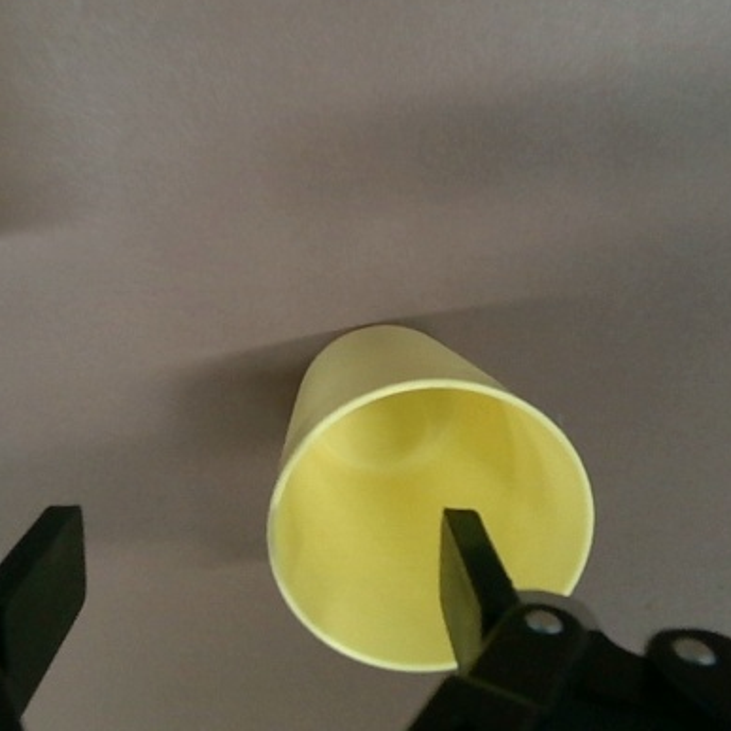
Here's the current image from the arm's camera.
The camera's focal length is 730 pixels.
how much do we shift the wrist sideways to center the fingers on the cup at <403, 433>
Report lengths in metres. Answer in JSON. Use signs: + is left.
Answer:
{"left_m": -0.043}
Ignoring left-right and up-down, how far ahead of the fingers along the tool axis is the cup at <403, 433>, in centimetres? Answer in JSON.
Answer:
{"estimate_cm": 8.7}
